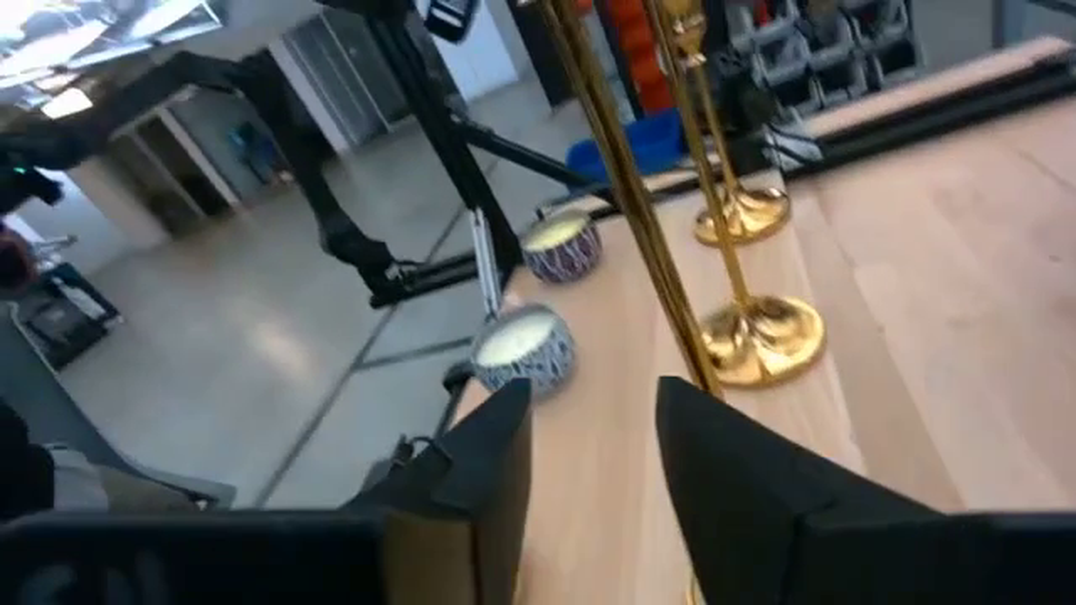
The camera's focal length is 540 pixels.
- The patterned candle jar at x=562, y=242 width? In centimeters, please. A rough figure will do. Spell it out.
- six centimetres
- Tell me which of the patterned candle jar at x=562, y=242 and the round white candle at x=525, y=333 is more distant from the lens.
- the patterned candle jar
